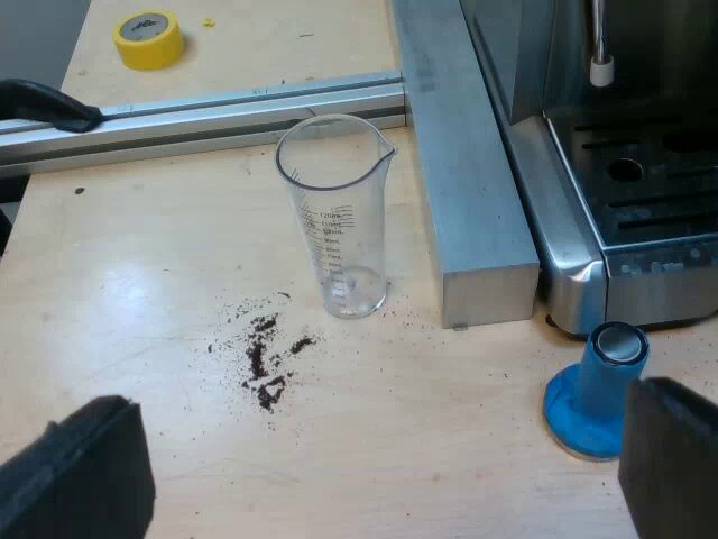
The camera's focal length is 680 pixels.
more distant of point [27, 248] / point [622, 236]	point [27, 248]
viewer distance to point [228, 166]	49.3 centimetres
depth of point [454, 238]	36.4 centimetres
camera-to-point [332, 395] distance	37.0 centimetres
